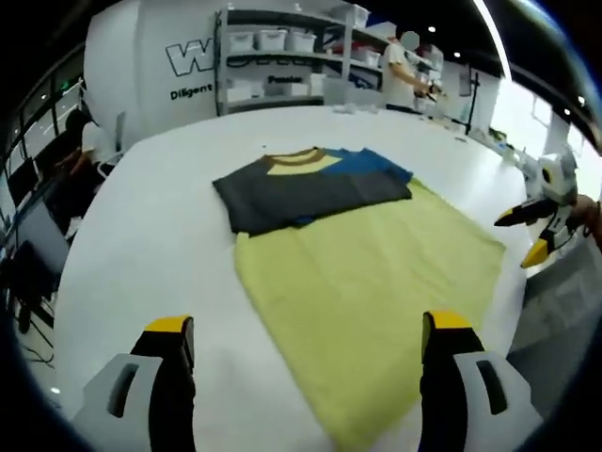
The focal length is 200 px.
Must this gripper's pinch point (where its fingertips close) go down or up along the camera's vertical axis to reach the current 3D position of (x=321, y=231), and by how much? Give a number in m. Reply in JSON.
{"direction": "up", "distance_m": 0.044}

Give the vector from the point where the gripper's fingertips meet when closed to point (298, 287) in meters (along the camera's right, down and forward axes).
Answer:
(-0.004, 0.007, 0.054)

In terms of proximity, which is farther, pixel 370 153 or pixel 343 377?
pixel 370 153

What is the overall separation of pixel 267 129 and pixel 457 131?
5.659 feet

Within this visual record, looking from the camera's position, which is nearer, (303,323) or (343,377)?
(343,377)

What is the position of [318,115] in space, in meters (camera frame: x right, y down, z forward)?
(0.058, -0.488, 0.793)

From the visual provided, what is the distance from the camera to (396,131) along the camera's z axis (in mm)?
702

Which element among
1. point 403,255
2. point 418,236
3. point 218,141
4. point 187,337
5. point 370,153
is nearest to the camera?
point 187,337

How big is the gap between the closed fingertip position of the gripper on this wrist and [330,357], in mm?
57

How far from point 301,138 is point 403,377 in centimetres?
53.5

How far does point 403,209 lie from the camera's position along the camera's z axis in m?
0.28

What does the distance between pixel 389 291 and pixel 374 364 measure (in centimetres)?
7.5

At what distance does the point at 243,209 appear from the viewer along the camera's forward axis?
25.3 centimetres

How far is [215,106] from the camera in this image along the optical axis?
6.537ft

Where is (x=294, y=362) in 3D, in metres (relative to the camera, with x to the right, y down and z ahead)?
(-0.008, 0.105, 0.127)

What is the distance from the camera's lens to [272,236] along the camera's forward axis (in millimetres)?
225

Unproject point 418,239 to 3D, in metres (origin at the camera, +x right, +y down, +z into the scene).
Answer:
(0.147, 0.019, 0.231)

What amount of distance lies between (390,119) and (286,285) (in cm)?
112.6

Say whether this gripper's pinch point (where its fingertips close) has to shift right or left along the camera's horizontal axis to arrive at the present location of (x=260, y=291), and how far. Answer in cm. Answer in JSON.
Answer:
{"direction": "left", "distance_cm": 3.9}

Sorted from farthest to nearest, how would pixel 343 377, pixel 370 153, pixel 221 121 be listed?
pixel 221 121 > pixel 370 153 > pixel 343 377

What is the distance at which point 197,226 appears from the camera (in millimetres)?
234

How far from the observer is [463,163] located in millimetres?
525

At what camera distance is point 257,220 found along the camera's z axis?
0.764ft

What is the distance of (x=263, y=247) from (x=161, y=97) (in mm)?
2572

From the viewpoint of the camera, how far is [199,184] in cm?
31.5

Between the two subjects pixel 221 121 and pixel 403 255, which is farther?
pixel 221 121

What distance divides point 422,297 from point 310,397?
0.466 feet
